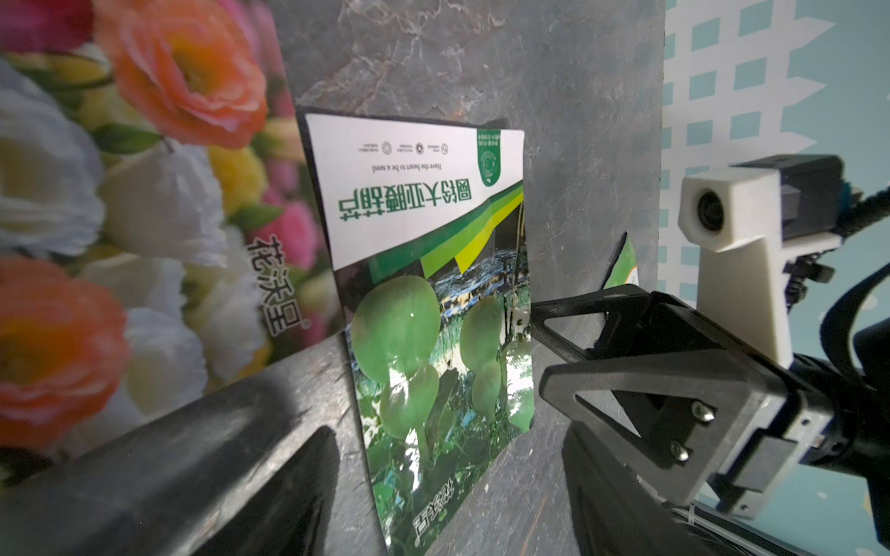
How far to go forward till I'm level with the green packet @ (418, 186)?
69mm
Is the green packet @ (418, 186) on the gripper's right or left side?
left
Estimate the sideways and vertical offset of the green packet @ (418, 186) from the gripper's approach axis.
left: 12mm / up: 59mm
